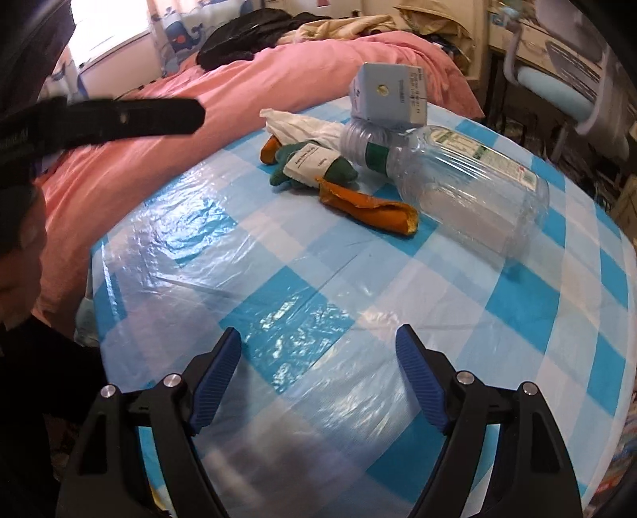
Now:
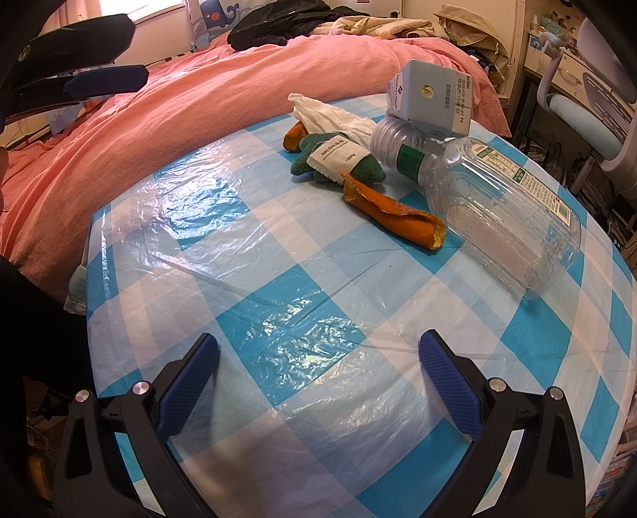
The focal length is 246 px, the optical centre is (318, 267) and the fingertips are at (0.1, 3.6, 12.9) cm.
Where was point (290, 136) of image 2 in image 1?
[265, 150]
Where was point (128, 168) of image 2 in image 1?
[120, 199]
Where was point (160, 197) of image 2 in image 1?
[153, 222]
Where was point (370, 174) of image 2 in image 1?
[343, 174]
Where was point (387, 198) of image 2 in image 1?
[360, 194]
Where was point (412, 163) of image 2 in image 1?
[380, 159]
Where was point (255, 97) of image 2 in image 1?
[229, 117]
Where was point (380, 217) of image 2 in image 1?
[356, 213]
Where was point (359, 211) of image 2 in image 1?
[336, 210]
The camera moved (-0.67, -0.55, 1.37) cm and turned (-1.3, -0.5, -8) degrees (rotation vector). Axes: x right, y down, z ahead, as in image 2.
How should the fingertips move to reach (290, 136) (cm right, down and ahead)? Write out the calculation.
Match in image 1: (265, 150)
Lens distortion: too large to triangulate
Depth ≈ 19.2 cm
Right of the camera ≈ -2.5 cm
Down from the camera ≈ -11.5 cm
Offset = (right, down, depth) - fingertips = (-2.5, -11.5, 19.2) - (0.1, 3.6, 12.9) = (-2.6, -15.1, 6.3) cm
Between the fingers? no
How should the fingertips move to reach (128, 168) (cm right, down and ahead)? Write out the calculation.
Match in image 1: (120, 199)
Lens distortion: too large to triangulate
Depth ≈ 18.9 cm
Right of the camera ≈ -20.5 cm
Down from the camera ≈ -10.7 cm
Offset = (right, down, depth) - fingertips = (-20.5, -10.7, 18.9) - (0.1, 3.6, 12.9) = (-20.6, -14.3, 6.0) cm
Between the fingers? no
